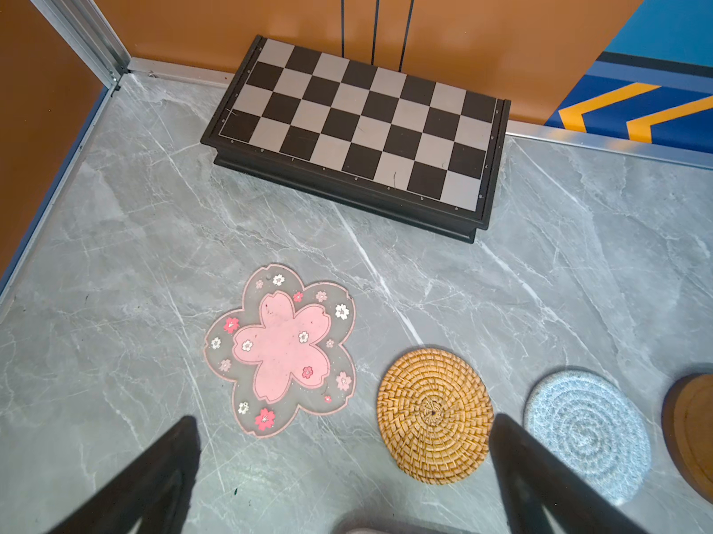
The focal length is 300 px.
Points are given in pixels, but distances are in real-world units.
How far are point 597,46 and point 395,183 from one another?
0.811ft

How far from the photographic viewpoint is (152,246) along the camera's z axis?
12.83 inches

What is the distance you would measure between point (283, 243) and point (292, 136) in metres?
0.110

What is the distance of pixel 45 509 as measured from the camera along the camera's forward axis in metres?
0.256

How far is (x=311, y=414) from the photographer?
284 mm

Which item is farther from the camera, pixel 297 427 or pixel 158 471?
pixel 297 427

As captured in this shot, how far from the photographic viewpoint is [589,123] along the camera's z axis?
0.397 m

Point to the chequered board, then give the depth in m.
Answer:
(358, 129), 0.331 m

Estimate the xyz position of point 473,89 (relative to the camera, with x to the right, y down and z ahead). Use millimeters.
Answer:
(147, -211, 382)

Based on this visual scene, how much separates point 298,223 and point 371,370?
0.553ft

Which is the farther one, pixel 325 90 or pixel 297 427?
pixel 325 90

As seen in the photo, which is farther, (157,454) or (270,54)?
(270,54)

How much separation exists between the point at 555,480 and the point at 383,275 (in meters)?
0.257

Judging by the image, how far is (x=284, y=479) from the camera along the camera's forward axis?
0.269 m

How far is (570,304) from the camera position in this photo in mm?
321

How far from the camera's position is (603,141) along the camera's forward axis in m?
0.387

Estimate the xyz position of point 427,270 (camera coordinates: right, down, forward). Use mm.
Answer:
(75, 3, 327)

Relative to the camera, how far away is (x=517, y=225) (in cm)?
34.5
